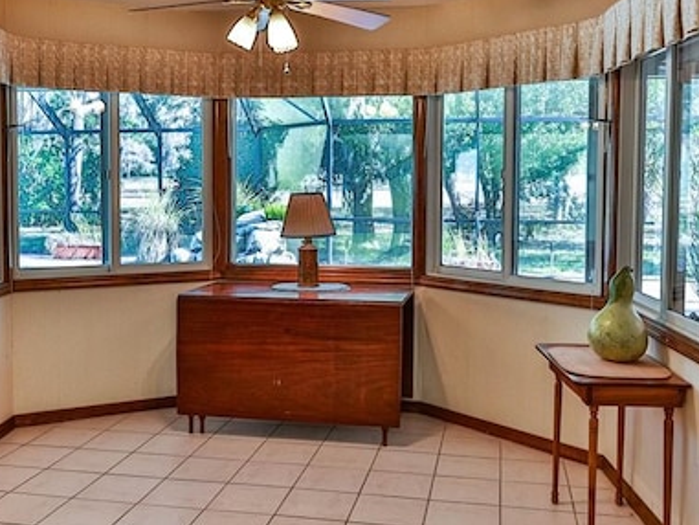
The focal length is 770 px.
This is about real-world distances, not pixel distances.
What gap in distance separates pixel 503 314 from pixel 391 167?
3.45 feet

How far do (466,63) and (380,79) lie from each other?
502mm

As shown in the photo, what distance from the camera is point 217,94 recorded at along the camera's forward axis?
14.2 ft

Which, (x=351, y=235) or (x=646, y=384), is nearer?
(x=646, y=384)

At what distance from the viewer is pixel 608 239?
346 centimetres

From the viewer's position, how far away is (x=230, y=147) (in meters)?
4.44

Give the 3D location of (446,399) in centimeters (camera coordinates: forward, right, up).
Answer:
(431, 53, -75)

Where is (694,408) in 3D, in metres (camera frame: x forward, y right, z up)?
(2.64, 1.15, -0.48)

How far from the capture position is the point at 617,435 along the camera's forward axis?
332 centimetres

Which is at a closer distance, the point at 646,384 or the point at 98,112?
the point at 646,384

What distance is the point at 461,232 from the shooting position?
4230 mm

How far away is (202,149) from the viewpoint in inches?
174

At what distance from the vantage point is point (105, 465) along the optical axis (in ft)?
11.8

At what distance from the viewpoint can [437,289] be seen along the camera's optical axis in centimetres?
429

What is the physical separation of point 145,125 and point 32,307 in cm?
117

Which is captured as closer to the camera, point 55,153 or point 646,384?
point 646,384

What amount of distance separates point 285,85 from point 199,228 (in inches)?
38.1

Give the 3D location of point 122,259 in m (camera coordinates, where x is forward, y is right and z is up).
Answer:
(4.31, -1.28, 0.02)

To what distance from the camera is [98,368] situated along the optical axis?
4282mm

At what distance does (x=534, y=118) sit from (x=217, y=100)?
1.78 metres

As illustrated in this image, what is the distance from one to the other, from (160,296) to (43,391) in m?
0.80
